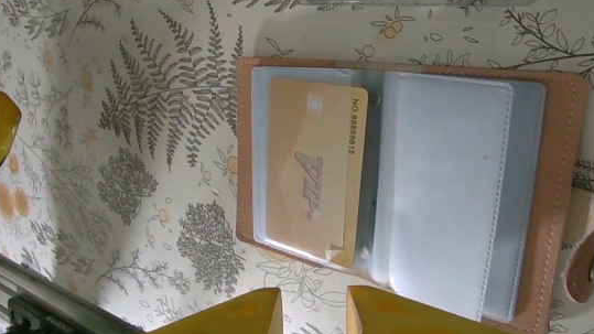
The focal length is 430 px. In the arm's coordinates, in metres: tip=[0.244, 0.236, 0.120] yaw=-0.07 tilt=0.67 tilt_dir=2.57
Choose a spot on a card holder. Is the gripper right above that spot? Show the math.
Card holder: pixel (451, 190)
Spot straight below the gripper: (450, 204)
Offset right in the picture ≈ 0.001 m
Offset up in the picture ≈ 0.006 m
Picture right, in the arm's axes = (cos(yaw), sin(yaw)) = (cos(-0.07), sin(-0.07)) = (0.998, -0.070)
Picture up, in the arm's axes = (-sin(yaw), cos(yaw)) = (0.070, 0.998)
Move = offset right · picture right + offset up · picture up = 0.001 · (0.998, -0.070) + 0.006 · (0.070, 0.998) = (0.001, 0.006) m
New position = tip + move = (0.244, 0.236) + (0.001, 0.006) = (0.245, 0.242) m
Length of the move = √(0.001² + 0.006²) = 0.006 m
Lined up (within 0.02 m)? 0.006 < 0.02, so yes
